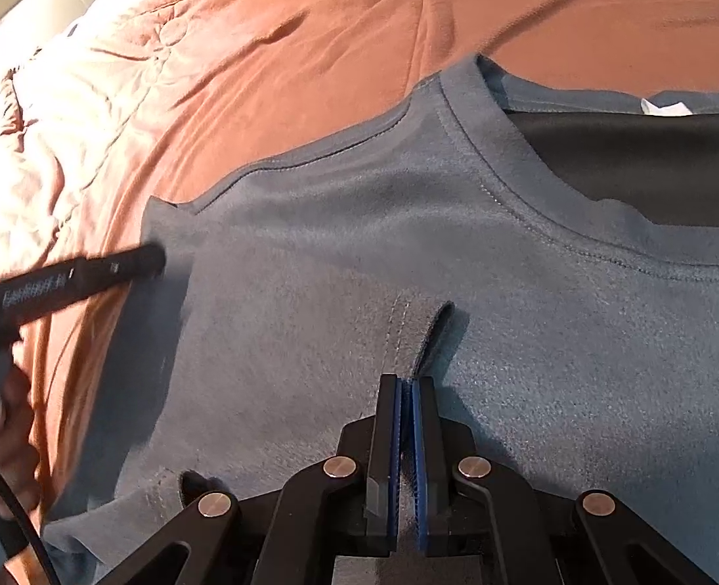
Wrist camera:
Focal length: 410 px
Can you tell if the spot at (453, 288) is more than 3 inches away from the camera? Return a boolean.
true
Can you tell if the spot at (97, 93) is more than 30 inches away from the camera? Return a boolean.
false
Can you tell if the spot at (306, 405) is more than 6.5 inches away from the camera? Return a boolean.
false
Can you tell if the spot at (232, 126) is more than 10 inches away from the camera? Return a boolean.
false
Can you tell if the spot at (591, 522) is more than 1.6 inches away from the camera? Return a boolean.
true
